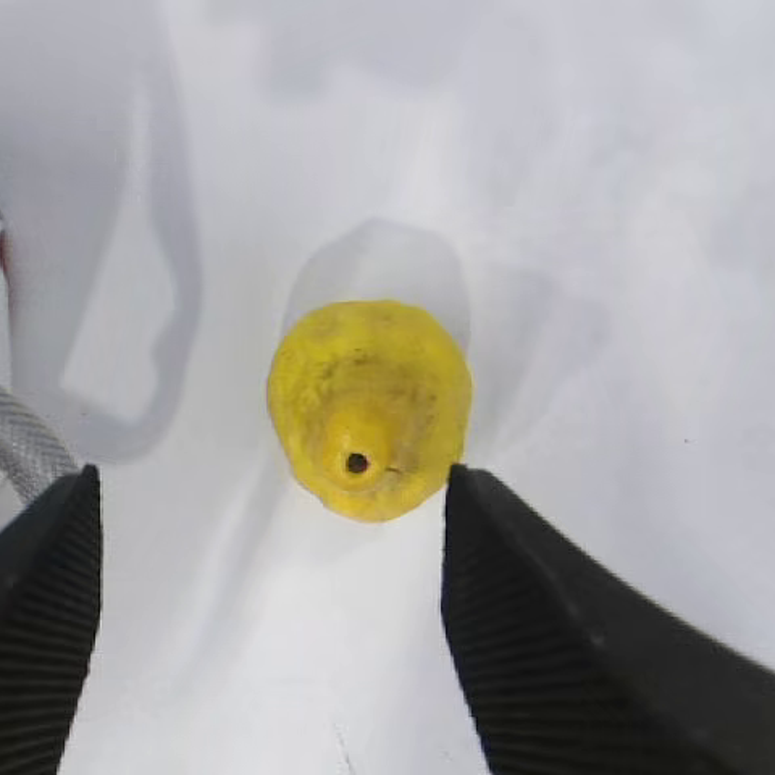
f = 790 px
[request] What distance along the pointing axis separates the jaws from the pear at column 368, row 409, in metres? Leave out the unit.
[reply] 0.093
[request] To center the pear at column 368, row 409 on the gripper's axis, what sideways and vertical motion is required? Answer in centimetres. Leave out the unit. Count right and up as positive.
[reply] 3.0, -3.0
